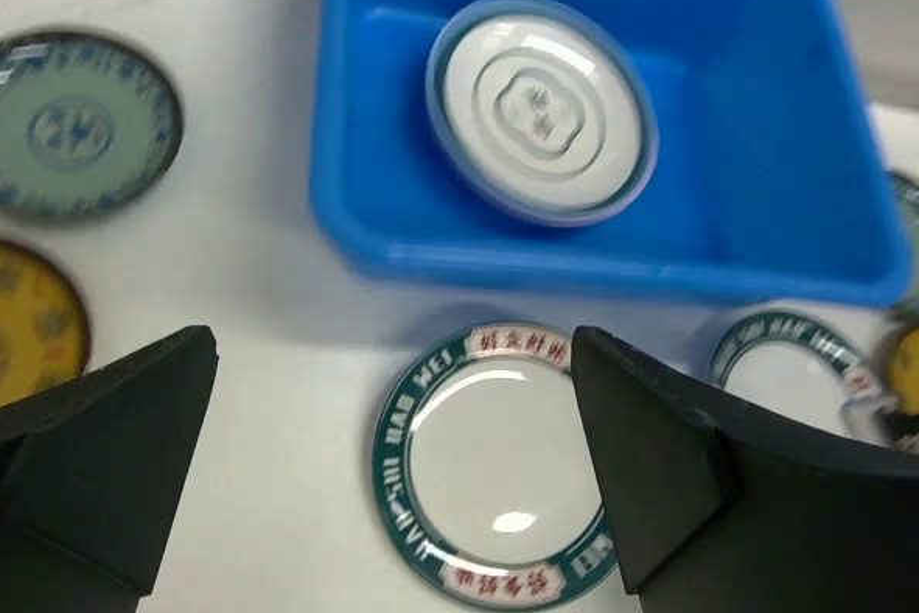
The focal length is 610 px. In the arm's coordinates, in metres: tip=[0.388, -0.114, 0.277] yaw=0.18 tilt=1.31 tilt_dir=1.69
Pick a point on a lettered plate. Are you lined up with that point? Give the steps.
Lettered plate: at (485, 486)
Spot straight below the gripper: (317, 460)
Error right in the image ≈ 0.111 m
Error up in the image ≈ -0.013 m
Image right, in the arm's axes = (cos(yaw), sin(yaw)) = (cos(0.18), sin(0.18)) = (0.984, 0.179)
Image up, in the arm's axes = (-sin(yaw), cos(yaw)) = (-0.179, 0.984)
Move = error right · image right + error up · image up = 0.111 · (0.984, 0.179) + (-0.013) · (-0.179, 0.984) = (0.112, 0.007) m
New position = tip + move = (0.388, -0.114) + (0.112, 0.007) = (0.500, -0.107) m
Length of the move = √(0.112² + 0.007²) = 0.112 m
Lined up (within 0.02 m)? 0.112 ≥ 0.02, so no
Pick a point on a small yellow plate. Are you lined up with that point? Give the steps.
Small yellow plate: at (5, 318)
Spot straight below the gripper: (317, 460)
Error right in the image ≈ -0.193 m
Error up in the image ≈ 0.077 m
Image right, in the arm's axes = (cos(yaw), sin(yaw)) = (cos(0.18), sin(0.18)) = (0.984, 0.179)
Image up, in the arm's axes = (-sin(yaw), cos(yaw)) = (-0.179, 0.984)
Move = error right · image right + error up · image up = -0.193 · (0.984, 0.179) + 0.077 · (-0.179, 0.984) = (-0.204, 0.041) m
New position = tip + move = (0.388, -0.114) + (-0.204, 0.041) = (0.184, -0.073) m
Length of the move = √((-0.204)² + 0.041²) = 0.208 m
Lined up (within 0.02 m)? 0.208 ≥ 0.02, so no
